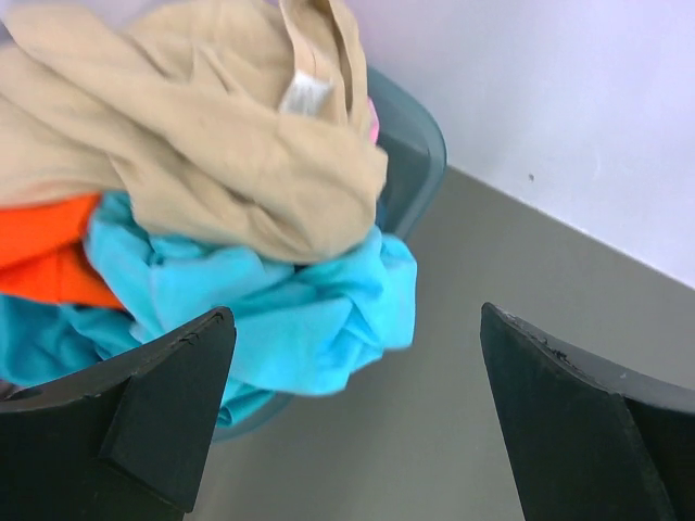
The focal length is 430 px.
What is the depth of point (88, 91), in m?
0.227
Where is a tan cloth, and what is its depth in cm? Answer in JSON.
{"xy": [158, 109], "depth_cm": 21.9}
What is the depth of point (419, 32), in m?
0.376
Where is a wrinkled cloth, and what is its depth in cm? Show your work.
Pixel: (45, 266)
Edge pixels: (61, 202), (61, 303)
Span in the image = 303 - 202 = 101 px
Real span ~ 5.6 cm
Distance = focal length * real span / span in the image = 430 * 5.6 / 101 = 23.8 cm
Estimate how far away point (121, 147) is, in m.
0.222
